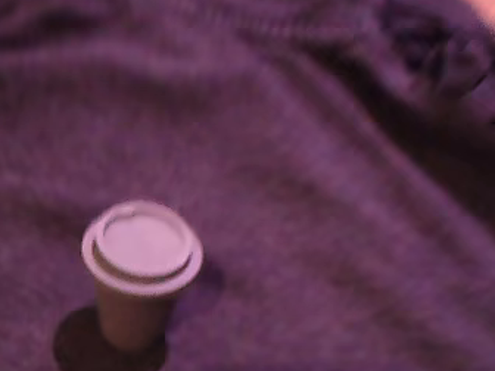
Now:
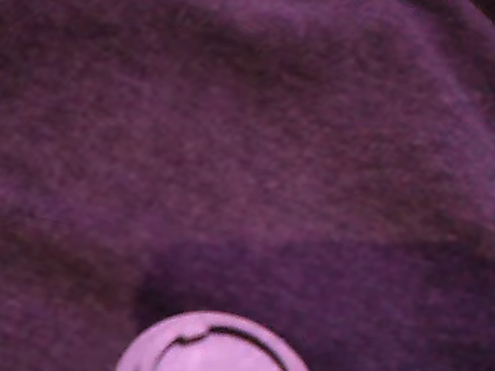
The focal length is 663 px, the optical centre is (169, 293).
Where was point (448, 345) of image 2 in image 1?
[298, 251]
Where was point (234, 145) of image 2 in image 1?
[158, 148]
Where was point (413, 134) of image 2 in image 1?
[270, 134]
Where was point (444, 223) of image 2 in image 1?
[293, 183]
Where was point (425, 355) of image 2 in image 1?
[283, 257]
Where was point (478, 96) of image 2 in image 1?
[312, 112]
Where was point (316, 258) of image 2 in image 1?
[213, 209]
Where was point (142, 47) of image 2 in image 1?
[95, 95]
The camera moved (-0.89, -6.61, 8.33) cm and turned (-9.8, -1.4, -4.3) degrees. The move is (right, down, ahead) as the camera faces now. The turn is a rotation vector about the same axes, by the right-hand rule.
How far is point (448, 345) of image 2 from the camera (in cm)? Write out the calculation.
In image 1: (298, 251)
Lens distortion: small
Without the rotation = (298, 251) rotated by (9.8, 1.4, 4.3) degrees = (326, 145)
Parallax in y = 145 - 345 = -200 px
Pixels from centre = 145 - 293 = -148 px
Depth = (focal length × move down - pixels from centre × move ahead) / parallax = (663 × (-6.61) - (-148) × 8.33) / (-200) = (-4382.43 - (-1232.84)) / (-200) = -3149.59 / (-200) = 15.7 cm
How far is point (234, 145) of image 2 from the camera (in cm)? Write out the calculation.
In image 1: (158, 148)
Lens distortion: small
Without the rotation = (158, 148) rotated by (9.8, 1.4, 4.3) degrees = (190, 24)
Parallax in y = 24 - 145 = -121 px
Pixels from centre = 24 - 293 = -269 px
Depth = (focal length × move down - pixels from centre × move ahead) / parallax = (663 × (-6.61) - (-269) × 8.33) / (-121) = (-4382.43 - (-2240.77)) / (-121) = -2141.66 / (-121) = 17.7 cm
